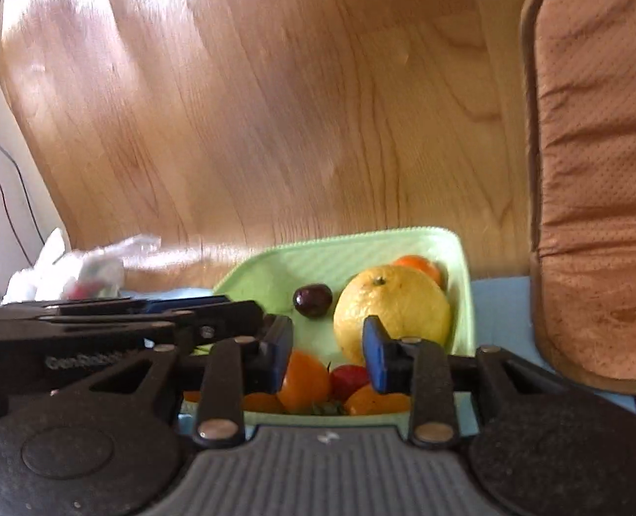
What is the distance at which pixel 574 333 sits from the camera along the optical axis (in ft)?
0.577

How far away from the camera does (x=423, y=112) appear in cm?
25.7

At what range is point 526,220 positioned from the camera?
10.50 inches

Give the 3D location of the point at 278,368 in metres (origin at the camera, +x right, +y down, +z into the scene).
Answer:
(-0.012, 0.032, 0.103)

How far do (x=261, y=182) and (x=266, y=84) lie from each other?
99 mm

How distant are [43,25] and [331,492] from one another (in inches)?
22.62

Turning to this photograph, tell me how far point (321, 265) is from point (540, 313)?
0.172 m

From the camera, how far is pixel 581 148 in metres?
0.207

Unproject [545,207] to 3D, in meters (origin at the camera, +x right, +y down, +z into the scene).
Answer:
(0.178, -0.037, 0.245)

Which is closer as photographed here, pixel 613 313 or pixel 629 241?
pixel 613 313

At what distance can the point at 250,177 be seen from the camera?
347mm

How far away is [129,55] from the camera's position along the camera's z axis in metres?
0.306

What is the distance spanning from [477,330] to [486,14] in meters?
0.217

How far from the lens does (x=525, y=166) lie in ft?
0.813

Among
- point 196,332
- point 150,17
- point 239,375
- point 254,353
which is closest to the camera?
point 239,375

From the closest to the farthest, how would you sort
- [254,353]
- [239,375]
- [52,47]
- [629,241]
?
[239,375], [254,353], [629,241], [52,47]

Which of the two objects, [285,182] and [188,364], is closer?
[188,364]

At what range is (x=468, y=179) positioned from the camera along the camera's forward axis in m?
0.275

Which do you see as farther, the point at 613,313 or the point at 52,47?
the point at 52,47

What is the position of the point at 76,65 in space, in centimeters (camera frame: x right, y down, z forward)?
(-30.5, -23.6, 33.9)

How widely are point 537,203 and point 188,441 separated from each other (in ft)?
0.939

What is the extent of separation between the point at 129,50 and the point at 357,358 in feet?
1.194

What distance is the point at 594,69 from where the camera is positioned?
0.561ft
